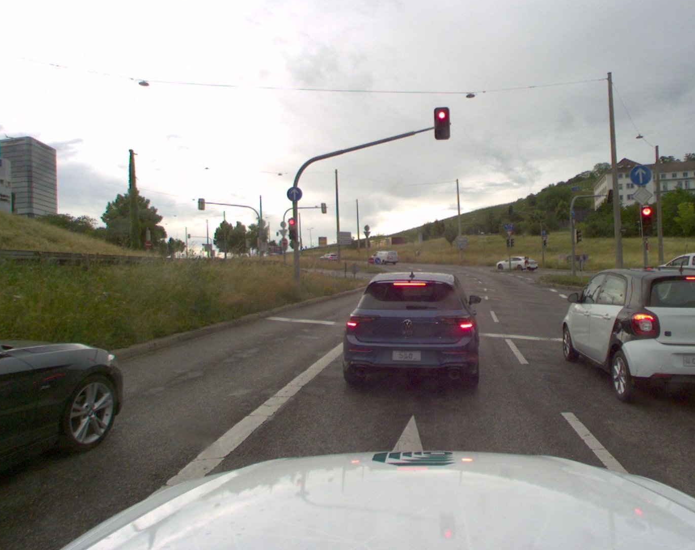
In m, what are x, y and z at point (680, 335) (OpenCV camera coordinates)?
(3.56, 0.64, 4.86)

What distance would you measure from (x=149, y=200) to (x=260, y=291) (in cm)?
6981

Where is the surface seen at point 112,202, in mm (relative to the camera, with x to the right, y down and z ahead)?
(-34092, -10677, 76985)

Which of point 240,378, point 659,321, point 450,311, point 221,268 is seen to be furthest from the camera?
point 221,268

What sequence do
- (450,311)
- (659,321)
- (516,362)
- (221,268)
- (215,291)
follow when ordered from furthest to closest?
(221,268) → (215,291) → (516,362) → (450,311) → (659,321)

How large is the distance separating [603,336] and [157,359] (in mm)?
6826

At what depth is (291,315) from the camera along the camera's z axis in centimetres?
1472

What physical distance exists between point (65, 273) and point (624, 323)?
10.9m

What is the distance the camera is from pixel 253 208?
4482 centimetres

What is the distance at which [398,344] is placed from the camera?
5.79 metres

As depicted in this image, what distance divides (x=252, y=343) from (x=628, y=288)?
6.85 m

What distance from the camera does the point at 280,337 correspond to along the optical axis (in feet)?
34.5

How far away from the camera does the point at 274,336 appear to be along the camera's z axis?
1077 cm

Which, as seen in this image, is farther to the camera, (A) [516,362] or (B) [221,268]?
(B) [221,268]

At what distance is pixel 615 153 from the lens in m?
26.6

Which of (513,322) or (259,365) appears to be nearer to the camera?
(259,365)

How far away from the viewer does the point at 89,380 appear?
14.3ft

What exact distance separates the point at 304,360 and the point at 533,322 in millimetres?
7405

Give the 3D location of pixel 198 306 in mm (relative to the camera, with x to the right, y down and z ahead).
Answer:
(-3496, 739, 12330)

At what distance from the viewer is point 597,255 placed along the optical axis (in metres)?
53.5

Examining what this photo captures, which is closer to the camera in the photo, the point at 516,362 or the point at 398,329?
the point at 398,329

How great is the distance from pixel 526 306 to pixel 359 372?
41.1 feet

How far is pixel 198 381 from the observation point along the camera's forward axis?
6.84m
